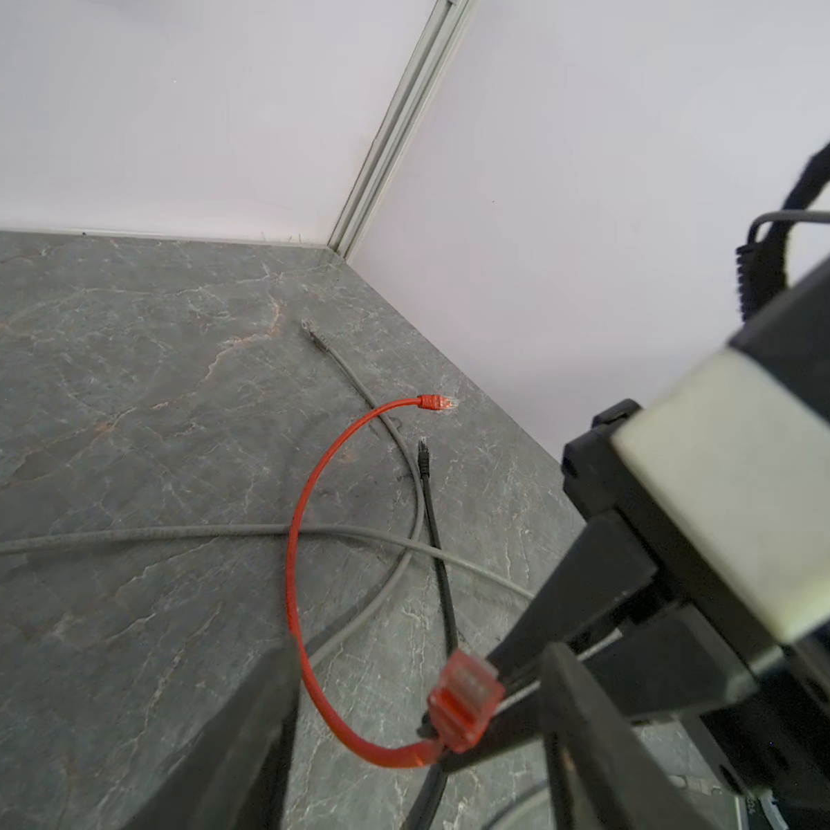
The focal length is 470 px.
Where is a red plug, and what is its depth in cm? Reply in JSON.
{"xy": [479, 698], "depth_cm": 10.5}
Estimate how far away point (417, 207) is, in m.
0.731
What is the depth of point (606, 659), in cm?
11.8
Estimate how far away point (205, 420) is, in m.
0.351
